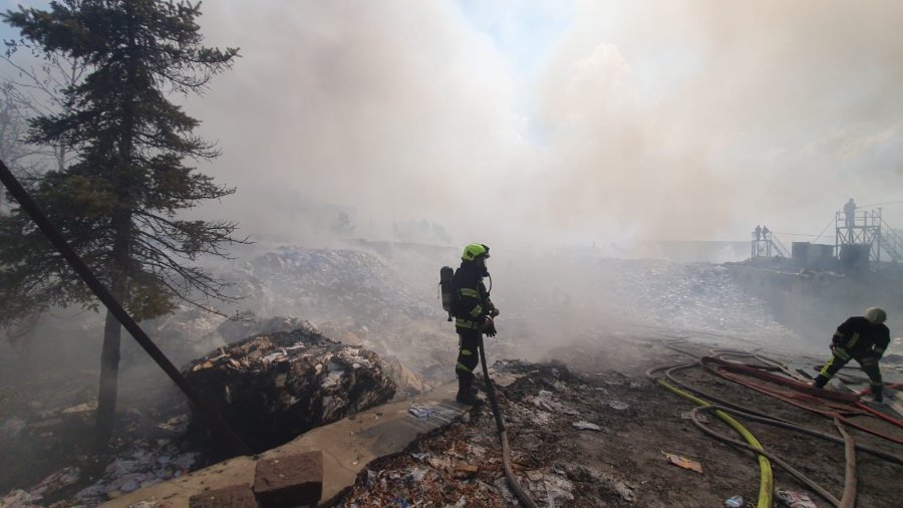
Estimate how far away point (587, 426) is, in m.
3.73
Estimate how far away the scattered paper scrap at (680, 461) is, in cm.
310.0
